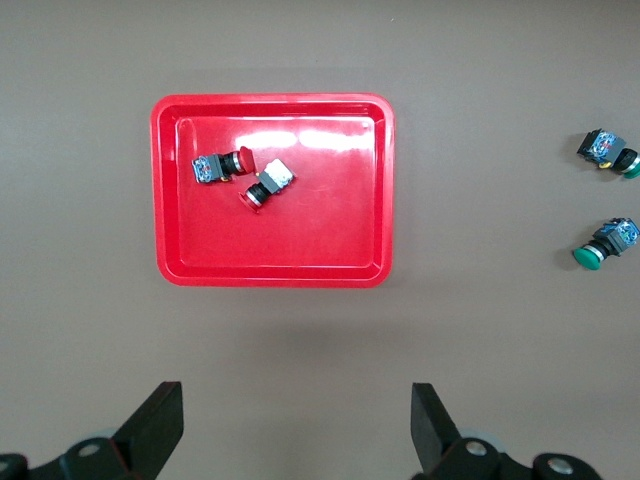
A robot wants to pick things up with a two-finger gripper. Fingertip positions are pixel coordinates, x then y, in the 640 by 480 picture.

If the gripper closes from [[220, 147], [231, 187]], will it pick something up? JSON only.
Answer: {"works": true}

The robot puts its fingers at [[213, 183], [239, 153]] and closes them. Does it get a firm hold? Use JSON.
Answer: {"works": false, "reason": "too_narrow"}

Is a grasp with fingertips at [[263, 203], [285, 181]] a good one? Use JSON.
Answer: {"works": false, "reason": "too_narrow"}

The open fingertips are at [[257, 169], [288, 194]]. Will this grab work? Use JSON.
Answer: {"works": true}

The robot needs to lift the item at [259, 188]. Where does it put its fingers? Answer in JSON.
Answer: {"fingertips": [[255, 169], [280, 200]]}

